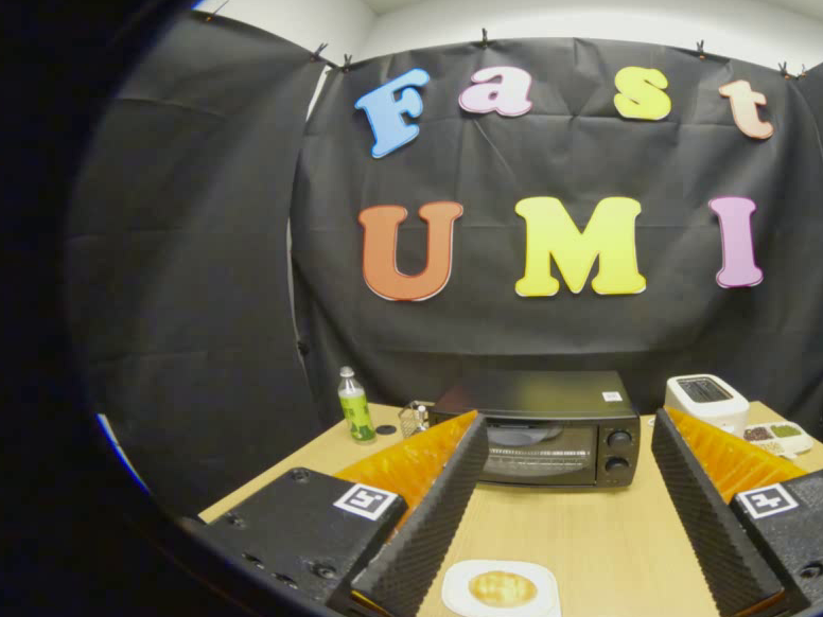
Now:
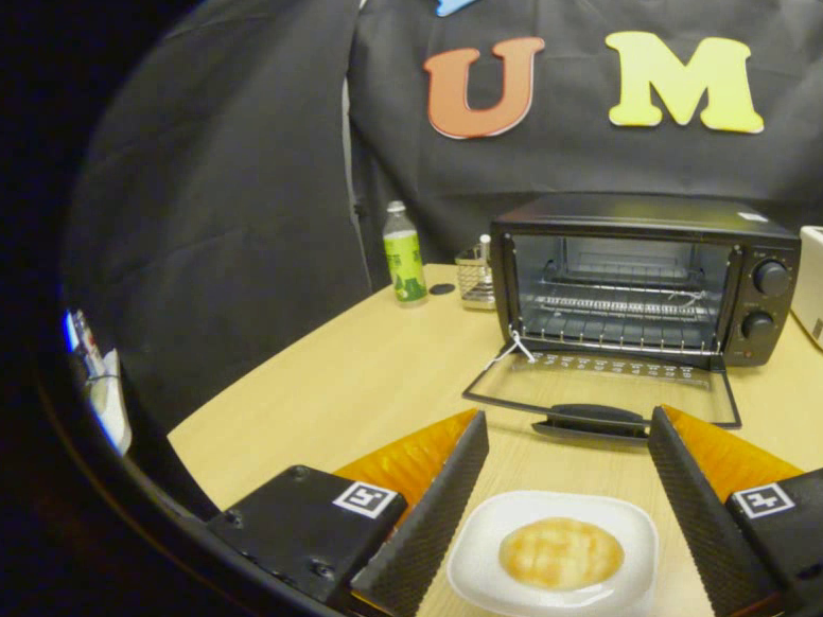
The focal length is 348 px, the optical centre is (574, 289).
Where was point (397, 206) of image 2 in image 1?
[347, 372]
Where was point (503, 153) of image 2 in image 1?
[428, 316]
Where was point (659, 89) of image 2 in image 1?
[557, 259]
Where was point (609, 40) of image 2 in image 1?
[518, 207]
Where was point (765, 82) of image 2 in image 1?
[651, 239]
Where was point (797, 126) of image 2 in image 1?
[675, 280]
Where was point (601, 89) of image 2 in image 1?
[509, 260]
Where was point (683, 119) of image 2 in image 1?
[577, 288]
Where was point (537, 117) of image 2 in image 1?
[455, 286]
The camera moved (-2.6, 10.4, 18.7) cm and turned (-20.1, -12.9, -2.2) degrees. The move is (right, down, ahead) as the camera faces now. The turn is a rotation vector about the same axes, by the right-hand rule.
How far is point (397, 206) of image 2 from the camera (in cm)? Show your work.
Same point in image 1: (347, 372)
Lens distortion: too large to triangulate
Depth ≈ 49.9 cm
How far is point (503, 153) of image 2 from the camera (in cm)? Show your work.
Same point in image 1: (428, 316)
Lens distortion: too large to triangulate
Depth ≈ 70.4 cm
